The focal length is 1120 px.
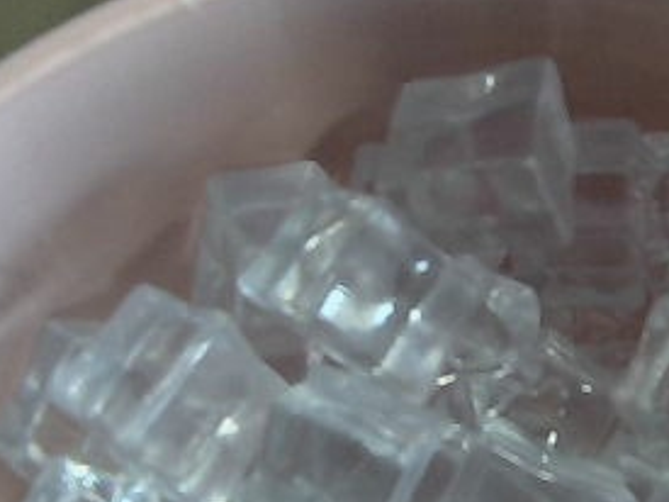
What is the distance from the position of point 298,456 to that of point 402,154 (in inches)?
1.78

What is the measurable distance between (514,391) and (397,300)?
23 millimetres

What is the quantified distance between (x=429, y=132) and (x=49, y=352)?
0.066 m

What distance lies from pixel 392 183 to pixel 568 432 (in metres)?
0.045

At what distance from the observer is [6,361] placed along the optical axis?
178 millimetres

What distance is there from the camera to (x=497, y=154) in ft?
0.525

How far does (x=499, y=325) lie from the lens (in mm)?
167

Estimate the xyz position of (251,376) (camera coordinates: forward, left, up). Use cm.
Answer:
(16.6, 1.2, -1.8)

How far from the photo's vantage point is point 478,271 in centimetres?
16.5

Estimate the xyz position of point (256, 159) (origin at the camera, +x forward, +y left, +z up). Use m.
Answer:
(0.177, 0.012, 0.014)

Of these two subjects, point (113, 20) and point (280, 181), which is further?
point (280, 181)

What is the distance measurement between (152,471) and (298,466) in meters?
0.022

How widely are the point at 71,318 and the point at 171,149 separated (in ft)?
0.120

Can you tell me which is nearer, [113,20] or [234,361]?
[113,20]

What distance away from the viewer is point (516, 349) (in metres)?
0.168

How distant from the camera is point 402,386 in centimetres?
16.4

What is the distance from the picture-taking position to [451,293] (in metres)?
0.164

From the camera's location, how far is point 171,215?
179 mm

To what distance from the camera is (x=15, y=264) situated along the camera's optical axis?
163 mm

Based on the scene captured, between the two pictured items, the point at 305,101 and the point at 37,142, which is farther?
the point at 305,101

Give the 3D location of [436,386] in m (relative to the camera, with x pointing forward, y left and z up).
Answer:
(0.165, -0.015, -0.020)
